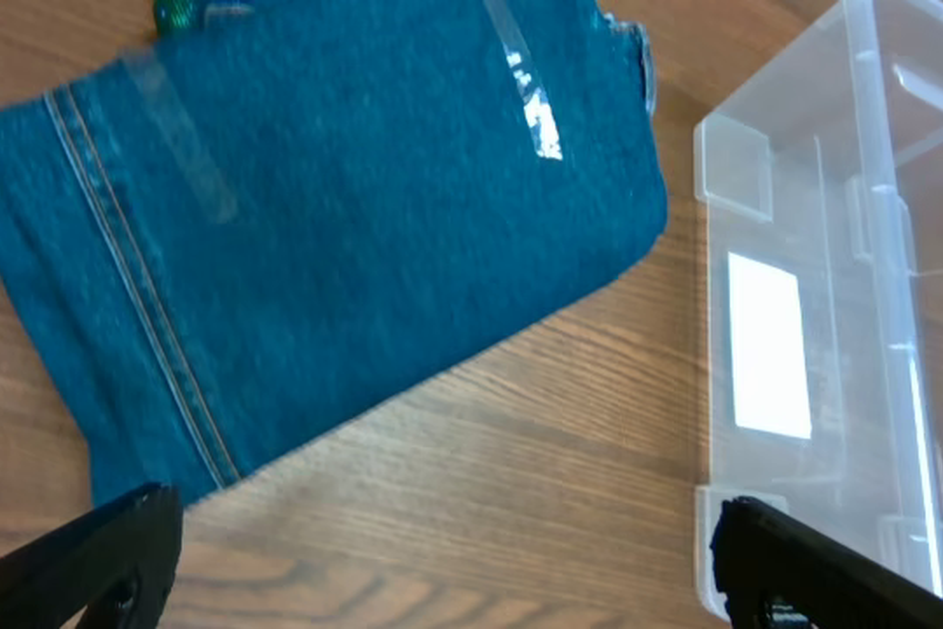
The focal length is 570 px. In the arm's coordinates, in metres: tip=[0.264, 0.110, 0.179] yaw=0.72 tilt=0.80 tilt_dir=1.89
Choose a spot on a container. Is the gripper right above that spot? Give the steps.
Container: at (853, 147)
Going straight down, the gripper lands at: (296, 485)
Offset right in the picture ~ 0.248 m
Offset up in the picture ~ 0.169 m
Picture right, in the arm's axes = (cos(yaw), sin(yaw)) = (cos(0.72), sin(0.72)) = (0.752, 0.659)
Picture up, in the arm's axes = (-sin(yaw), cos(yaw)) = (-0.659, 0.752)
Move = offset right * picture right + offset up * picture up = 0.248 * (0.752, 0.659) + 0.169 * (-0.659, 0.752) = (0.075, 0.291) m
Target = tip + move = (0.264, 0.110) + (0.075, 0.291) = (0.339, 0.401) m
Length of the move = sqrt(0.075**2 + 0.291**2) = 0.301 m
Lined up (within 0.02 m)? 0.301 >= 0.02, so no
